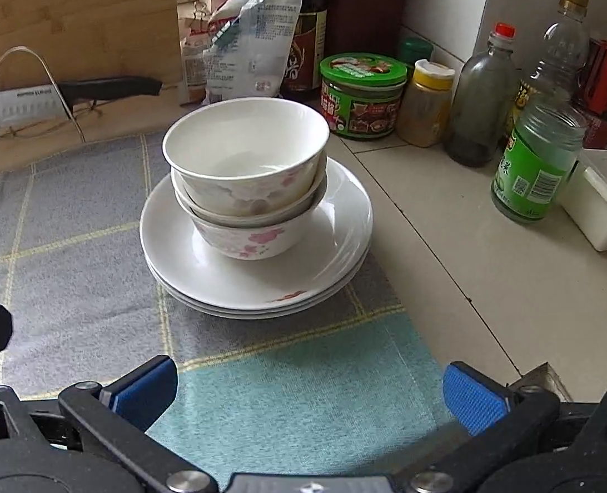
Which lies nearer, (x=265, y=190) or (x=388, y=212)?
(x=265, y=190)

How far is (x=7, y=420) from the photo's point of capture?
0.07 m

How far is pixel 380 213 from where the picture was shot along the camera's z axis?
0.39 meters

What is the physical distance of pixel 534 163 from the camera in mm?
346

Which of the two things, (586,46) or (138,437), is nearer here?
(138,437)

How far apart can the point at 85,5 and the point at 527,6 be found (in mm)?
518

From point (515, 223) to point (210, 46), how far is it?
434mm

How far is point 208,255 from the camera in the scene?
319mm

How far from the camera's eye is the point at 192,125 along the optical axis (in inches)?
11.27

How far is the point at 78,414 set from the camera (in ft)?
0.24

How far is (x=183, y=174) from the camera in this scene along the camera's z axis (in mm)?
237

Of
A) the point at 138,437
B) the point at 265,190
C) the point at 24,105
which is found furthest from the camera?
the point at 24,105

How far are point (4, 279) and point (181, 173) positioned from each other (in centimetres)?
22.9

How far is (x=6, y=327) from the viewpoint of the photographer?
125 millimetres

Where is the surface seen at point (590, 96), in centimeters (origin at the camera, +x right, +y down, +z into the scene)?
(36.2, -19.6, 40.9)

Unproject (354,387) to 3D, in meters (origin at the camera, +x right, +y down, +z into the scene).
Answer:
(0.035, 0.095, 0.267)

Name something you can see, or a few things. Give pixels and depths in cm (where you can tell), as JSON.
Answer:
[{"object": "pale bench", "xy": [520, 274], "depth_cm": 34.8}, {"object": "plates", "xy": [342, 240], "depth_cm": 31.5}, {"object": "bowls", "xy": [245, 174]}]

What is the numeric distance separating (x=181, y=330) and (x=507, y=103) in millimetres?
398
